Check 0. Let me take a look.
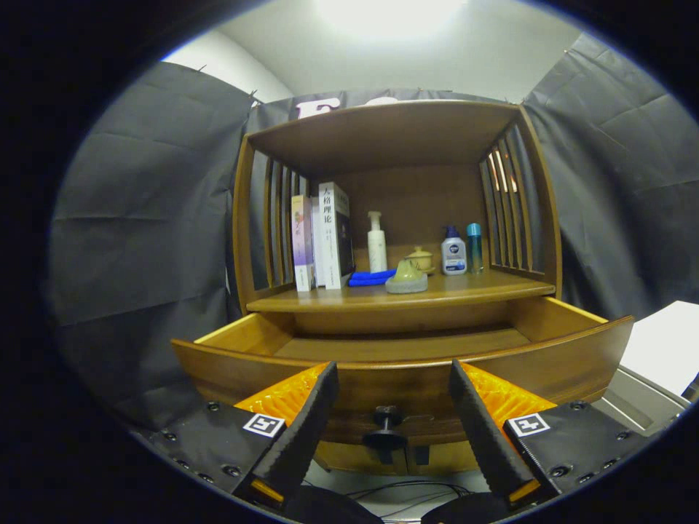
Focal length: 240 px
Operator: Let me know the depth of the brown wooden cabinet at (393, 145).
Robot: ~50.7 cm
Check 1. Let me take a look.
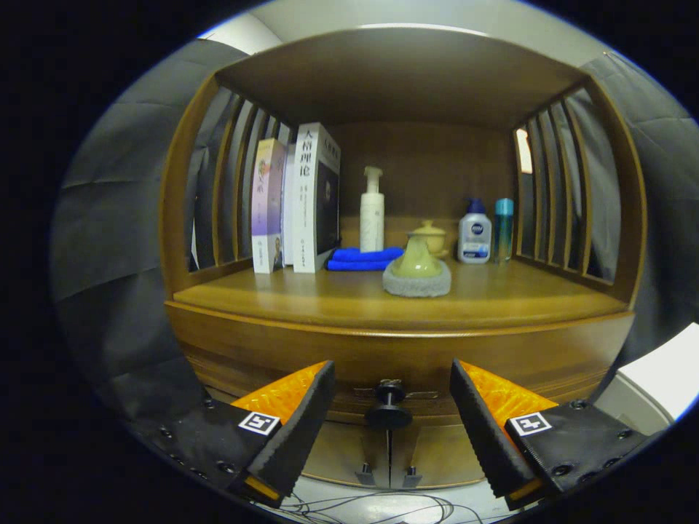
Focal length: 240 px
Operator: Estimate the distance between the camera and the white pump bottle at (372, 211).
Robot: ~40.3 cm
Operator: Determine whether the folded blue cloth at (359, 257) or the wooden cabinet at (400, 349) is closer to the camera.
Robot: the wooden cabinet
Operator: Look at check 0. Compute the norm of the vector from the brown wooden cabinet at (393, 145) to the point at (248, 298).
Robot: ~49.7 cm
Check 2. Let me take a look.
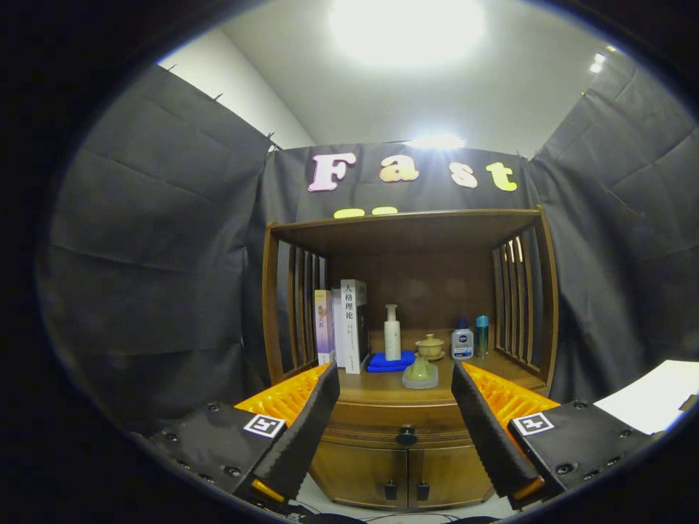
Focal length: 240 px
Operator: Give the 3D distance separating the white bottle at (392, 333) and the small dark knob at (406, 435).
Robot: ~33.0 cm
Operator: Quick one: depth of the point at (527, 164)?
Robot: ~117.1 cm
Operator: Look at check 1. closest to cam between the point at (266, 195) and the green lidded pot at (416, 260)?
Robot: the green lidded pot at (416, 260)
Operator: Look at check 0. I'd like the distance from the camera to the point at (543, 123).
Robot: ~79.8 cm
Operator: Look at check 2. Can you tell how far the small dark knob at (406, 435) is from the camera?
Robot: ~29.9 cm
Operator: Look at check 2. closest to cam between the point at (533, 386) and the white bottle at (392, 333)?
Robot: the point at (533, 386)
